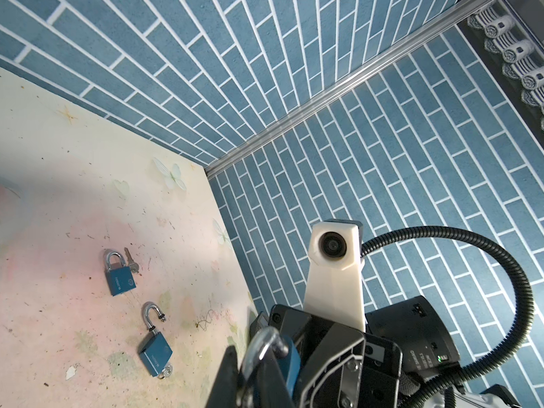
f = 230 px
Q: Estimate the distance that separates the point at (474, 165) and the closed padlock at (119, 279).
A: The Euclidean distance from the point at (474, 165) to the closed padlock at (119, 279) measures 86.6 centimeters.
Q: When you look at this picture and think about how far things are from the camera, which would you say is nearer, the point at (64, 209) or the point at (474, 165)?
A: Comparing how far the point at (64, 209) and the point at (474, 165) are from the camera, the nearer is the point at (64, 209).
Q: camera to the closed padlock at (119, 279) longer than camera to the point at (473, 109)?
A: no
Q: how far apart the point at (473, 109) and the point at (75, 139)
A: The actual distance between the point at (473, 109) and the point at (75, 139) is close to 93.3 centimeters.
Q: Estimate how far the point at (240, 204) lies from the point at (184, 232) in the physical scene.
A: In the real scene, the point at (184, 232) and the point at (240, 204) are separated by 33.0 centimeters, point to point.
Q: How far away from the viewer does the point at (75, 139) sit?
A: The distance from the camera to the point at (75, 139) is 36.2 centimeters.
